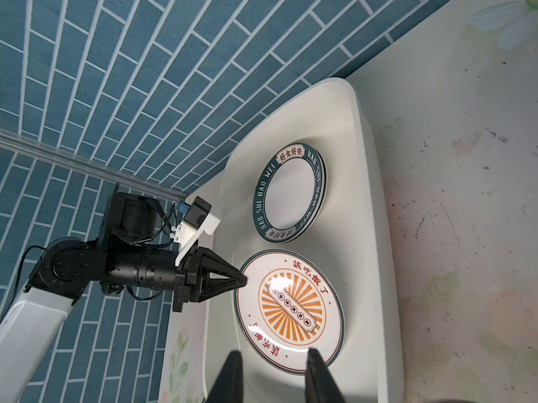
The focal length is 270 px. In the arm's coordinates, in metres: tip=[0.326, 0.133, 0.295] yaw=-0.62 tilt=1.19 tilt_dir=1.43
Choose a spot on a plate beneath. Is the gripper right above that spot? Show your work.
Plate beneath: at (288, 306)
Where the gripper would land: (487, 363)
Offset right in the image ≈ -0.214 m
Offset up in the image ≈ 0.073 m
Image right, in the arm's axes = (cos(yaw), sin(yaw)) = (cos(-0.62), sin(-0.62)) = (0.814, -0.581)
Image up, in the arm's axes = (-sin(yaw), cos(yaw)) = (0.581, 0.814)
Move = offset right × image right + offset up × image up = -0.214 × (0.814, -0.581) + 0.073 × (0.581, 0.814) = (-0.132, 0.184) m
Goal = tip + move = (0.326, 0.133) + (-0.132, 0.184) = (0.194, 0.317) m
Length of the move = √((-0.132)² + 0.184²) = 0.226 m
Lined up (within 0.02 m)? 0.226 ≥ 0.02, so no
